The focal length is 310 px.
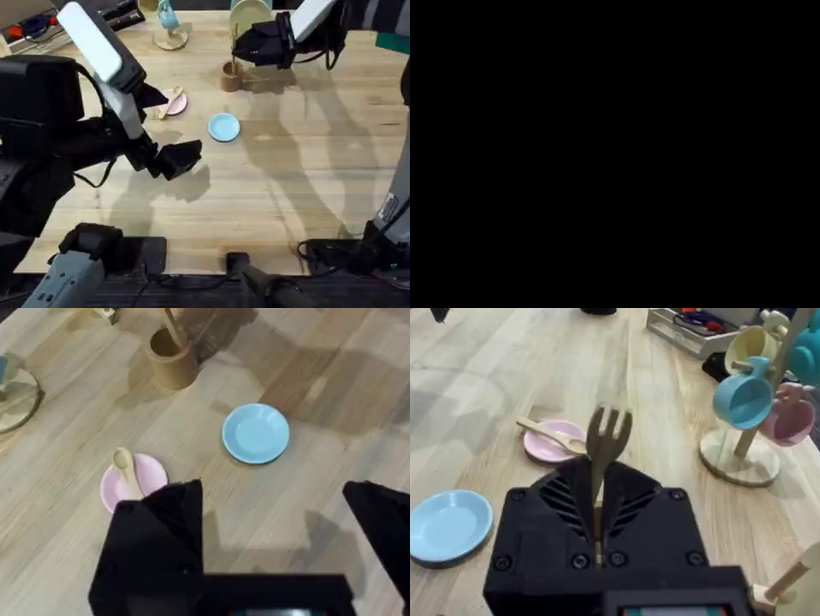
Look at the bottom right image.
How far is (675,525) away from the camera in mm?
129

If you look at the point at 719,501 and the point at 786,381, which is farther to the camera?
the point at 786,381

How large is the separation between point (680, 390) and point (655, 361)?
10.7cm

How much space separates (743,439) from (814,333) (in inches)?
5.61

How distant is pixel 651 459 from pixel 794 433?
0.556ft

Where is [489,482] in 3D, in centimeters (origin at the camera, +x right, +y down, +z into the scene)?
(-14.0, 2.2, 33.9)

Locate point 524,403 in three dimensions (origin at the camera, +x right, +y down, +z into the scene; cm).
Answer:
(-13.4, -8.7, 45.5)

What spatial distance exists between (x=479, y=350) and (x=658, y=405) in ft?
1.147

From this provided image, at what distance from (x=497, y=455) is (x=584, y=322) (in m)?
0.471

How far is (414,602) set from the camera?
0.239 meters

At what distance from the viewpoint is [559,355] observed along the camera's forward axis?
1.902 ft

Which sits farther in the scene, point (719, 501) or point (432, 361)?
point (432, 361)

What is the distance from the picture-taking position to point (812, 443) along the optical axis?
0.454 meters

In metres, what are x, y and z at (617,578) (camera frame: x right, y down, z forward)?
(0.001, 0.037, 0.100)

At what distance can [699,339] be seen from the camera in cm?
60.3

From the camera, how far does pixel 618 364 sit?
580 mm

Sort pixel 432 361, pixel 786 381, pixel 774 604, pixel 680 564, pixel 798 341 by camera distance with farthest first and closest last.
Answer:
pixel 432 361 > pixel 786 381 > pixel 798 341 > pixel 774 604 > pixel 680 564

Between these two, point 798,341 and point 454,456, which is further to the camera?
point 454,456

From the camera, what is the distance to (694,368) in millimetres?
598

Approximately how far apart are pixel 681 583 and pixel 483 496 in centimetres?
27.5

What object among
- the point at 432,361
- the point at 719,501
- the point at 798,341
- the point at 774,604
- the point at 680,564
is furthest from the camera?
the point at 432,361

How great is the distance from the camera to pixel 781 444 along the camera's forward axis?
1.227ft

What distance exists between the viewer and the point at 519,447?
1.264 feet
